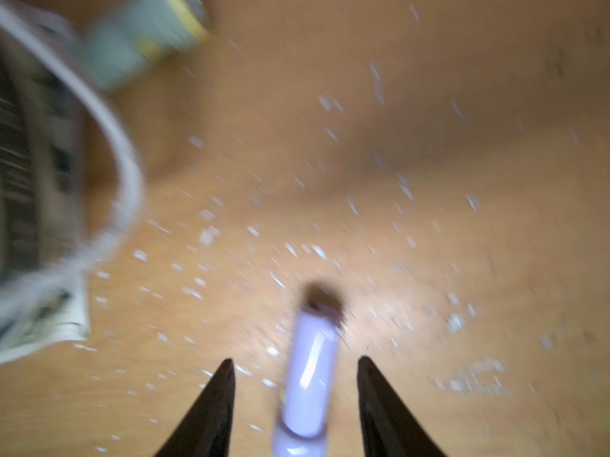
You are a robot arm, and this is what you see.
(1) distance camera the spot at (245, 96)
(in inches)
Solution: Around 8 inches.
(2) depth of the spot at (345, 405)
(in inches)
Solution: Around 9 inches.
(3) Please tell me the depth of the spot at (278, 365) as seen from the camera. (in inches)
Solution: Around 9 inches.
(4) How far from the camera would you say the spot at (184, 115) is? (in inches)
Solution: Around 9 inches.
